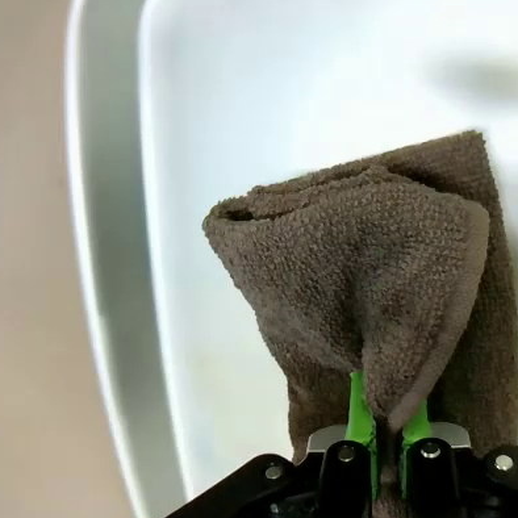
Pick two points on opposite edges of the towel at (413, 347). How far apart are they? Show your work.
True span ≈ 7.7 cm
Edges: (286, 382), (516, 320)
Span in pixels = √((516 − 286)² + (382 − 320)²) = 238 px
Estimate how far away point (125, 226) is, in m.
0.174
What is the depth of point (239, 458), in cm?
19.7
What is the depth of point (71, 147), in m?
0.155
